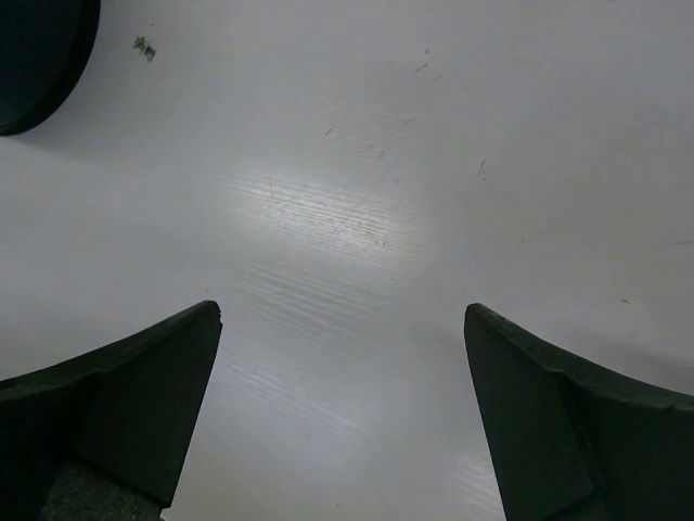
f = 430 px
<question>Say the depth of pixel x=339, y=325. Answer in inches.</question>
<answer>12 inches.</answer>
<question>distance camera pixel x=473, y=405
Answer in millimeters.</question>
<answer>276 millimeters.</answer>
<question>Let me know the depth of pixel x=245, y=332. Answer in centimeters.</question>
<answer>33 centimeters.</answer>
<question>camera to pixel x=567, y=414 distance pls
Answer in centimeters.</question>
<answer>8 centimeters.</answer>
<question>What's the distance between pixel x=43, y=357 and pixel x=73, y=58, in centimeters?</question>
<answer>29 centimeters.</answer>
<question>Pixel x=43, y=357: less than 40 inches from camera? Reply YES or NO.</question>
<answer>YES.</answer>
